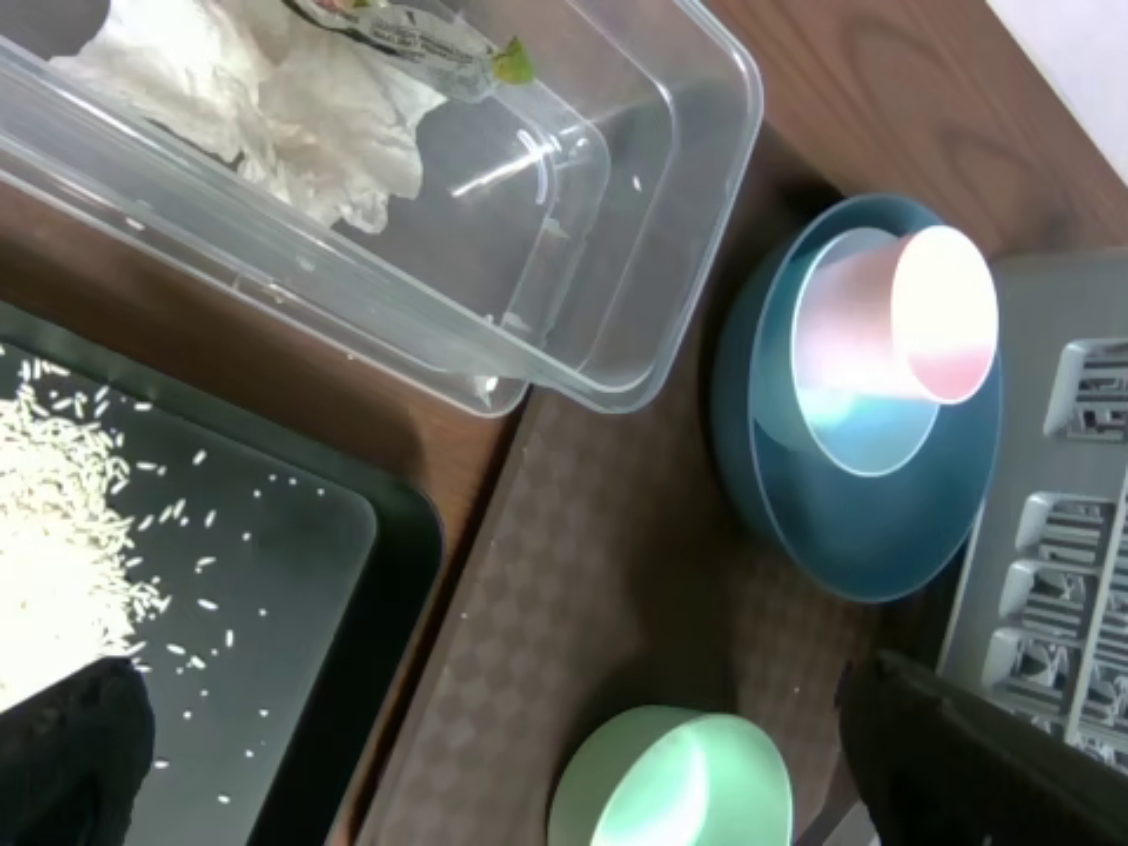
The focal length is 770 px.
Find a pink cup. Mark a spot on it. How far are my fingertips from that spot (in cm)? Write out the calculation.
Where the fingertips would meet: pixel (481, 694), depth: about 9.5 cm
Pink cup: pixel (898, 325), depth: about 31.1 cm
Forward = object depth - fingertip depth = 31.1 - 9.5 = 21.6 cm
Right of the fingertips: about 16.9 cm
Down from the fingertips: about -7.4 cm
Distance = sqrt(forward^2 + right^2 + down^2) = sqrt(21.6^2 + 16.9^2 + (-7.4)^2) = 28.4 cm
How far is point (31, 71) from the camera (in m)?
0.158
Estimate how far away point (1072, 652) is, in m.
0.390
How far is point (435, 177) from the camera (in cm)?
30.4
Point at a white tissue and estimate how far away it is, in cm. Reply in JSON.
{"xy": [262, 85], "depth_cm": 23.8}
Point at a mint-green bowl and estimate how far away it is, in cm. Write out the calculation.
Location: (675, 779)
Opposite edges: (562, 776), (788, 776)
Size in the image = 788 - 562 = 226 px
Actual size: about 10.5 cm
Depth = focal length * actual size / size in the image = 770 * 10.5 / 226 = 35.8 cm
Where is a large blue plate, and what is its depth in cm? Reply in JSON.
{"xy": [873, 532], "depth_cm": 41.3}
